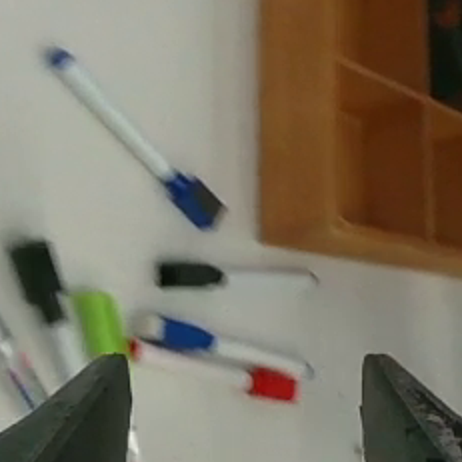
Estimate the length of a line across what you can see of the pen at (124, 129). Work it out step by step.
True size ~ 10.4 cm
Edge pixels: (47, 52), (217, 222)
Size in pixels = sqrt((217 - 47)**2 + (222 - 52)**2) = 240 px
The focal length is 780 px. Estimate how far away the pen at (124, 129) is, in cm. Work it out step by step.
Distance = focal length * true size / size in pixels = 780 * 10.4 / 240 = 33.8 cm
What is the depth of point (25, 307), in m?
0.297
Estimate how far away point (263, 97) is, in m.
0.404
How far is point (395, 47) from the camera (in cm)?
45.3
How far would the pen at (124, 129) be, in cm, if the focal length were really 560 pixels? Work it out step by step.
Distance = focal length * true size / size in pixels = 560 * 10.4 / 240 = 24.3 cm
